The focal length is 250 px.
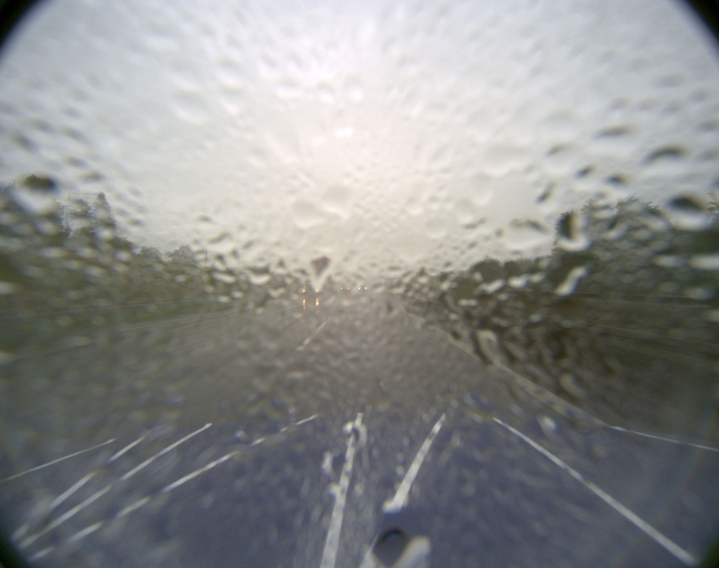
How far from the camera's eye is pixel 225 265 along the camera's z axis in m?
33.5

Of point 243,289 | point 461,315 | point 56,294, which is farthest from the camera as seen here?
point 243,289

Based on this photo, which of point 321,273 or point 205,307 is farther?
point 321,273

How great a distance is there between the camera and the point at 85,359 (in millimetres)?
5983

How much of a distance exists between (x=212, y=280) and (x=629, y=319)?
32.9 metres

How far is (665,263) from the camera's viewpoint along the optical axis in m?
24.0

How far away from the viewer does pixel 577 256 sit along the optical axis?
34.2 m

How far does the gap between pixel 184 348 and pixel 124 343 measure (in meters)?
1.92

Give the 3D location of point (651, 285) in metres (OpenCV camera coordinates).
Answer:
(29.02, -0.14, 25.23)

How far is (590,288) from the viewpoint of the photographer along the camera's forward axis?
1273 inches

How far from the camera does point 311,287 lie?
35.5m

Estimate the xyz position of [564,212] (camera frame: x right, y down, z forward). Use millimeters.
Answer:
(29673, -10846, 36880)

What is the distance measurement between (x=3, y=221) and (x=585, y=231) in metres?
115

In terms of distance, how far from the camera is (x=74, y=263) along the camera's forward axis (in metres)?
17.9

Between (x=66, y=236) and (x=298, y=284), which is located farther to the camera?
(x=66, y=236)

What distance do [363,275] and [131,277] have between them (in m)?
25.2

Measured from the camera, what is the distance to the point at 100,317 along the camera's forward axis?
11759 mm

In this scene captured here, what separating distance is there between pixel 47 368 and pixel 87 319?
10956 mm

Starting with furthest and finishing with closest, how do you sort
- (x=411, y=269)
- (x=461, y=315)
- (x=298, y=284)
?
1. (x=298, y=284)
2. (x=461, y=315)
3. (x=411, y=269)

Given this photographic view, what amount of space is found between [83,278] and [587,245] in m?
48.9

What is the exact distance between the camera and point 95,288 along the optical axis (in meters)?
15.5

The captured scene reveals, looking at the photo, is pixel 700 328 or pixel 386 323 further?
pixel 386 323

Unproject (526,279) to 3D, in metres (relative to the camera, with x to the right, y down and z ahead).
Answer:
(29.41, -1.39, 44.98)
